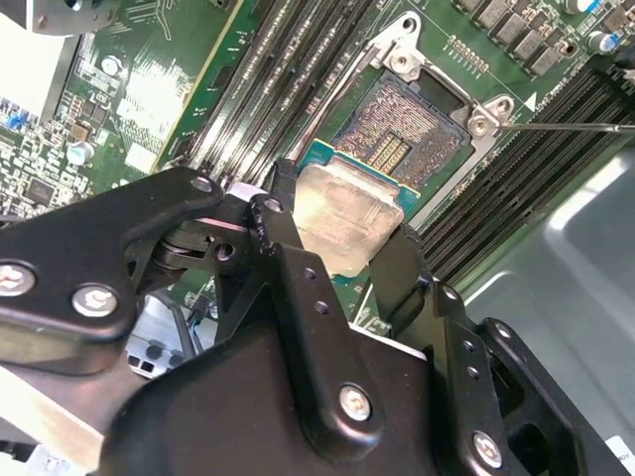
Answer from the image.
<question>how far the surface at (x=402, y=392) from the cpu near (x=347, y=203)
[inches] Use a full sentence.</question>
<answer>Taking depth into account, the surface at (x=402, y=392) and the cpu near (x=347, y=203) are 3.0 in apart.</answer>
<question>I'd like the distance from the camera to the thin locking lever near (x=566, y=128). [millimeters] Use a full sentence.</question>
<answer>The thin locking lever near (x=566, y=128) lies at roughly 160 mm from the camera.</answer>
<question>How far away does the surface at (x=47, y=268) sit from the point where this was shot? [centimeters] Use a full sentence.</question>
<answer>The camera is separated from the surface at (x=47, y=268) by 6.0 cm.</answer>
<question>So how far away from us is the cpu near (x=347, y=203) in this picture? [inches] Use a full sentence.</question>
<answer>From the viewpoint of this photo, the cpu near (x=347, y=203) is 5.5 in away.</answer>
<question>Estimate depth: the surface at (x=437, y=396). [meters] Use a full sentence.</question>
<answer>Measured from the camera, the surface at (x=437, y=396) is 0.080 m away.</answer>
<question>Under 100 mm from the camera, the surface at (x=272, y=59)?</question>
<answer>No</answer>
